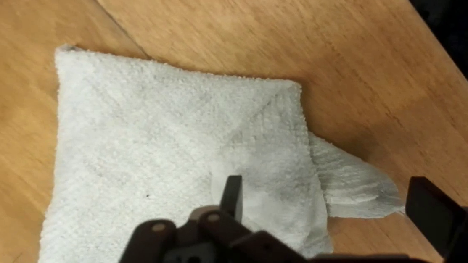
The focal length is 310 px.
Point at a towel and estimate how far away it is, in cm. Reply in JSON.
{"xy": [141, 143], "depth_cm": 20.4}
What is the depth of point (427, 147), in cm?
21.2
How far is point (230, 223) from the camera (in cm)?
11.1
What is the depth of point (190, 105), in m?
0.194
